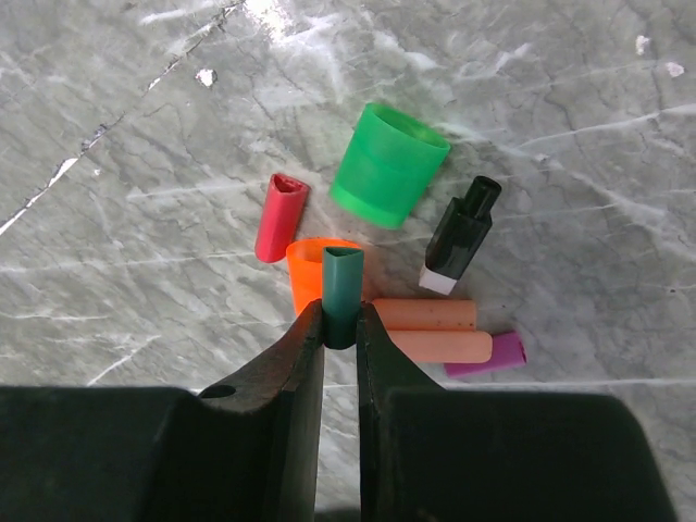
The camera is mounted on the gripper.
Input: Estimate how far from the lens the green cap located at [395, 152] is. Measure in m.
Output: Estimated at 0.120m.
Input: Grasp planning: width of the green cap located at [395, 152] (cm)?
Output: Probably around 2.5cm.
